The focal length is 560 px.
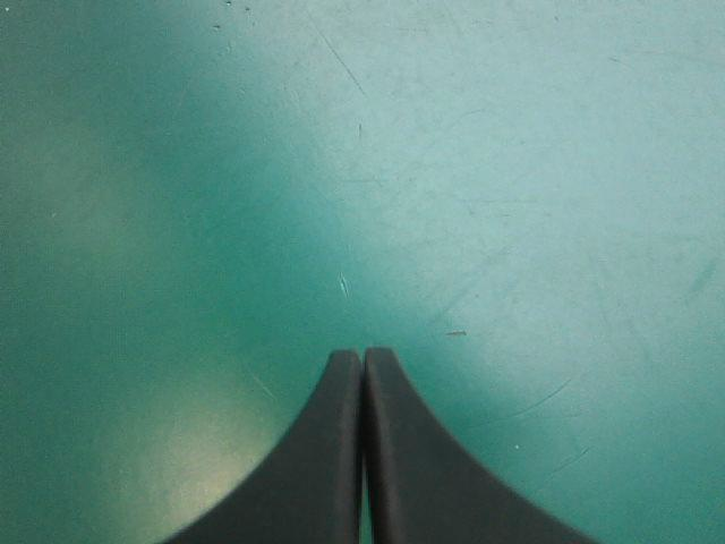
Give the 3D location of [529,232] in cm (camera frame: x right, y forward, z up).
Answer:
(7.1, 23.3, 0.5)

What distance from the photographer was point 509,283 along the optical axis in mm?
231

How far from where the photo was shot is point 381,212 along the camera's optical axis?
0.244 metres

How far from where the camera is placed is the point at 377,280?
0.240 m

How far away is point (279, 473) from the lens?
7.4 centimetres

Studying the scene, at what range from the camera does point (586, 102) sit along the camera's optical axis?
0.237 metres

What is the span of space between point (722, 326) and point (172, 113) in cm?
25.0

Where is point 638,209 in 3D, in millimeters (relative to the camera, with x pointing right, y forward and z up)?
(112, 227, 14)

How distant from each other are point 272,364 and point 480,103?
0.145m

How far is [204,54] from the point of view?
0.881ft

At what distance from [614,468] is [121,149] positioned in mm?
253

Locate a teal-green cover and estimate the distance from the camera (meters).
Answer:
(510,170), 0.238 meters

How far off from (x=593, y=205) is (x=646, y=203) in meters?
0.020

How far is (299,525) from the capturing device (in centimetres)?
6.1

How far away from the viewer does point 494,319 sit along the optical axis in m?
0.230
